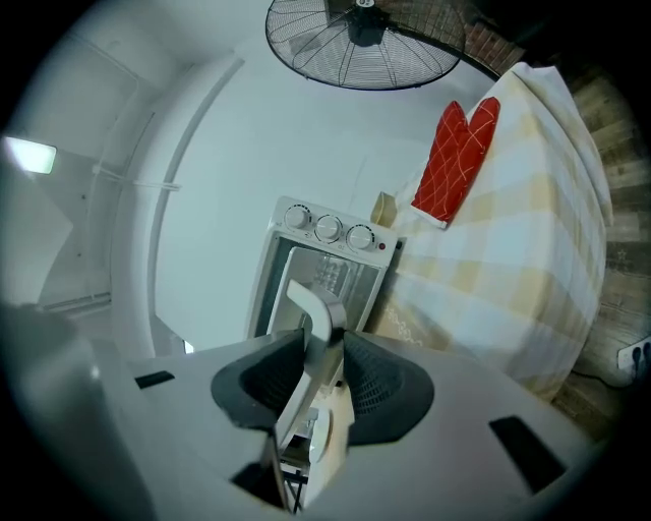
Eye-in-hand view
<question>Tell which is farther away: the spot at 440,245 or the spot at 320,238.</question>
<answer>the spot at 320,238</answer>
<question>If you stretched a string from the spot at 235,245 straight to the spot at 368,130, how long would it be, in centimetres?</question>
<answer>87.9 centimetres</answer>
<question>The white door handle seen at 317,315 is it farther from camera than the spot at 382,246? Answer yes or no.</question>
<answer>no</answer>
